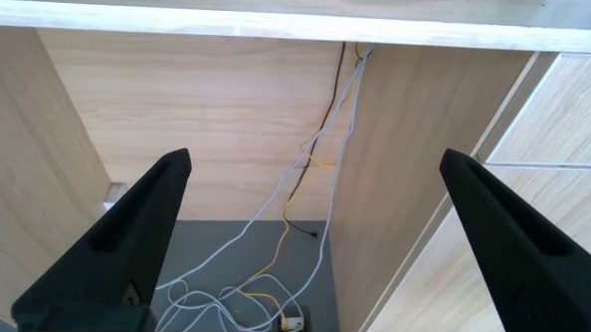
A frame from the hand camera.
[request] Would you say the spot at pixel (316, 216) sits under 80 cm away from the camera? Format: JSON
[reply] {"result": false}
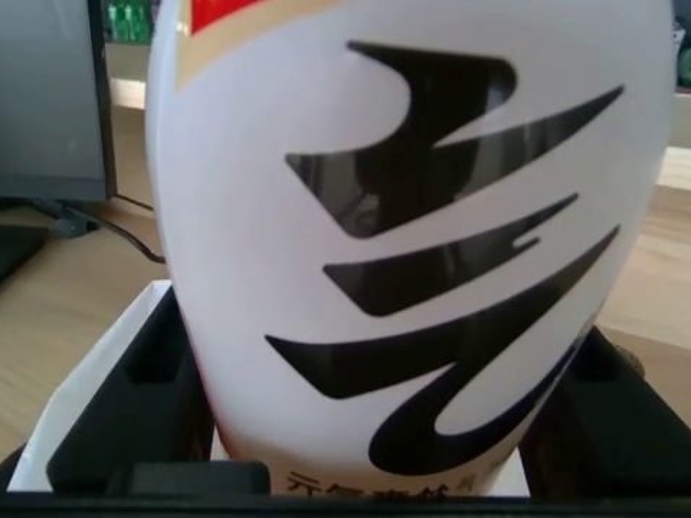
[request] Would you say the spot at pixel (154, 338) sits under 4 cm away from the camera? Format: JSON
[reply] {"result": false}
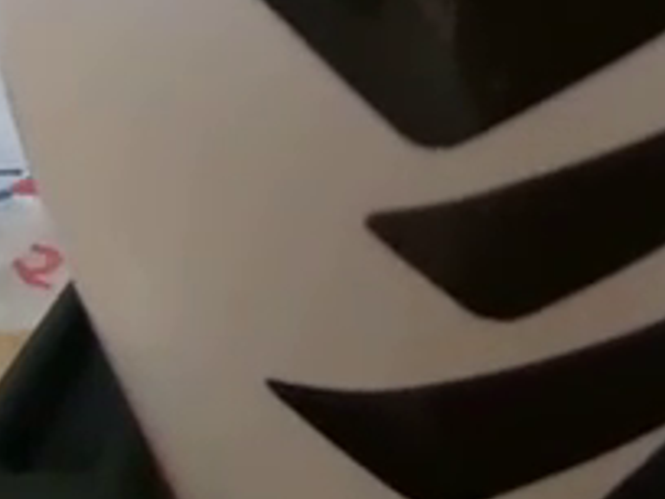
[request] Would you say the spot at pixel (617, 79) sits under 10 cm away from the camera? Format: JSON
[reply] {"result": true}
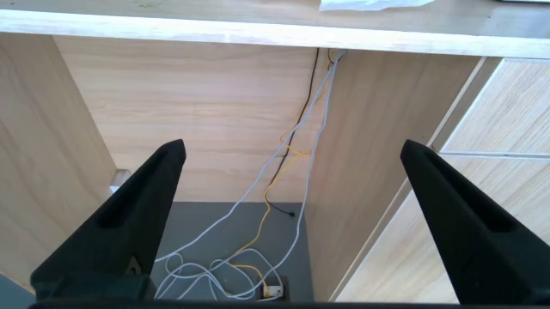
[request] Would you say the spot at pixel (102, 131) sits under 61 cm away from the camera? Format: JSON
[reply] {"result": false}
